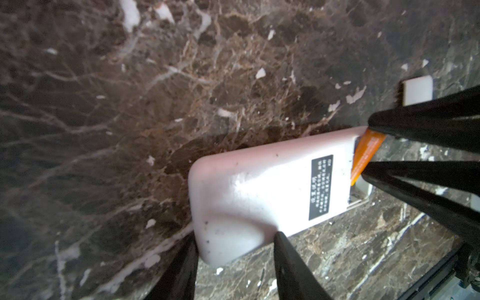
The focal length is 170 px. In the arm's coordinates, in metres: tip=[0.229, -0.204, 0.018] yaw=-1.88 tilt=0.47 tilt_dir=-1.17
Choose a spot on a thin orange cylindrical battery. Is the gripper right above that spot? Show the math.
Thin orange cylindrical battery: pixel (372, 139)
Spot straight below the gripper: (233, 242)
Error right in the image ≈ 0.085 m
Error up in the image ≈ 0.052 m
Image right, in the arm's axes = (cos(yaw), sin(yaw)) = (cos(-1.88), sin(-1.88)) = (-0.304, -0.953)
Image up, in the arm's axes = (-sin(yaw), cos(yaw)) = (0.953, -0.304)
Move = error right * image right + error up * image up = 0.085 * (-0.304, -0.953) + 0.052 * (0.953, -0.304) = (0.024, -0.097) m
Target = tip + move = (0.229, -0.204) + (0.024, -0.097) = (0.253, -0.301) m
Distance to move = sqrt(0.024^2 + (-0.097)^2) = 0.100 m
Lined up (within 0.02 m)? 0.100 >= 0.02, so no
